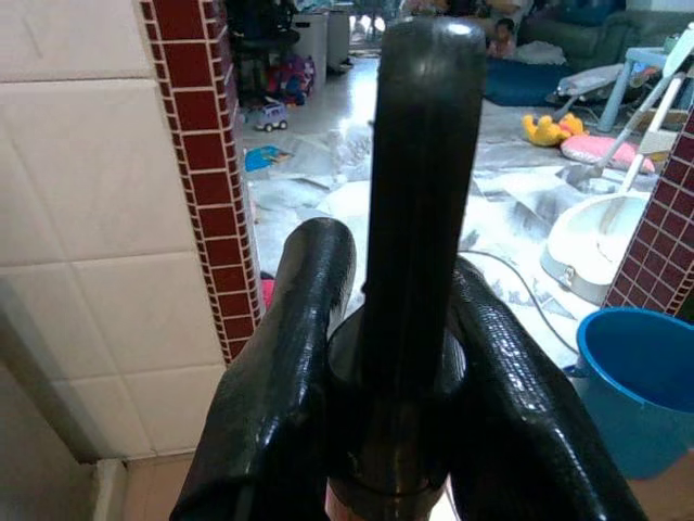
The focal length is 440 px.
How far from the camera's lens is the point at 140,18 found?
0.43 meters

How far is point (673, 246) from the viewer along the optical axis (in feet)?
2.99

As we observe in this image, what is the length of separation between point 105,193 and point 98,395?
39.6cm

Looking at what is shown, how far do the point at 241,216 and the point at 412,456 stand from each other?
0.55 m

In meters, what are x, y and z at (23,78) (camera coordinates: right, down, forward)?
(-0.333, -0.184, 0.450)

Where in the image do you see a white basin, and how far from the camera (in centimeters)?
[590, 244], 139.8 centimeters

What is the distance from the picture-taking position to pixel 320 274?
8.0 centimetres

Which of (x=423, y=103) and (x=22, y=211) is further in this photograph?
(x=22, y=211)

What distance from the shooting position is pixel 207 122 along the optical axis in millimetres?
502

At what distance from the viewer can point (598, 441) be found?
57 millimetres

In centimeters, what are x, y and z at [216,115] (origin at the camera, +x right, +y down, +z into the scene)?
(-15.1, -16.3, 50.0)

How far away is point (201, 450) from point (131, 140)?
20.50 inches

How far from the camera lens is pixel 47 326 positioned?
2.106 ft

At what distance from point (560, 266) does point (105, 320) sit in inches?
46.90

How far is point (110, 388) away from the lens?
738 mm

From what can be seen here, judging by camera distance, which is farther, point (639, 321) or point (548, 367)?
point (639, 321)

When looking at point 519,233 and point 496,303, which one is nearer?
point 496,303

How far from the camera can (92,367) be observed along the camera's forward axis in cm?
70.5
